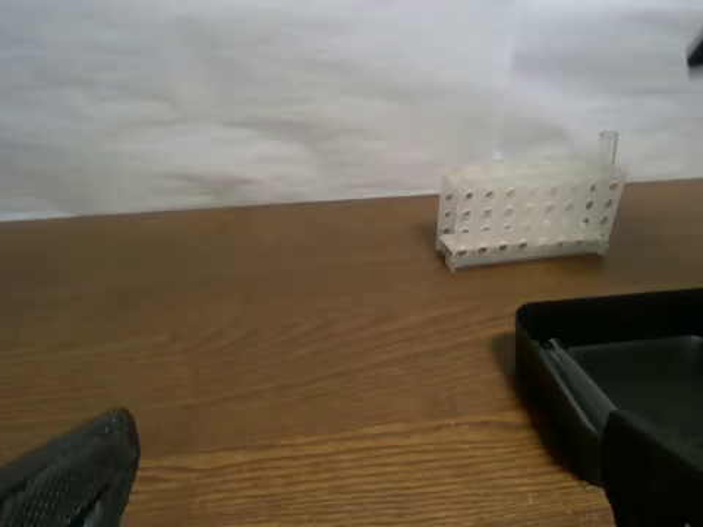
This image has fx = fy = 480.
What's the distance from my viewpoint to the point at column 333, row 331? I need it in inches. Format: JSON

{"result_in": 15.7}

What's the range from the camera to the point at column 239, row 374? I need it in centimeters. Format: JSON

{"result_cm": 35.7}

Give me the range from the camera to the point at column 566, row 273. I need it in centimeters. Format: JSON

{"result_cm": 47.2}

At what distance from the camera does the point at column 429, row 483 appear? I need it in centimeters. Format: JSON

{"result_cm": 27.5}

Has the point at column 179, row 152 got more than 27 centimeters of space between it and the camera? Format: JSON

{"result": true}

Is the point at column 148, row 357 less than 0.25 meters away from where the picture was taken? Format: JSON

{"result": false}

